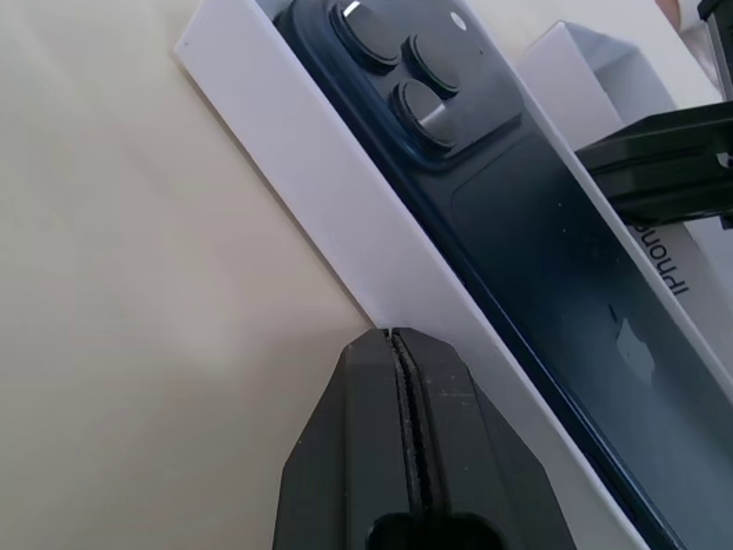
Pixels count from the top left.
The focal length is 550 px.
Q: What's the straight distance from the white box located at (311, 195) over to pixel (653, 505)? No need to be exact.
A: 80 mm
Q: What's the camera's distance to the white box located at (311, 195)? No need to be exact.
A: 102 mm
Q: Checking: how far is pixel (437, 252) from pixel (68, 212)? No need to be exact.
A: 60 mm
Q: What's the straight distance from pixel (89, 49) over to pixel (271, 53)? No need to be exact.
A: 35 mm
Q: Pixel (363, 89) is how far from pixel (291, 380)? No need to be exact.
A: 52 mm
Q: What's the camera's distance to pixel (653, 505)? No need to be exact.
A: 92 mm
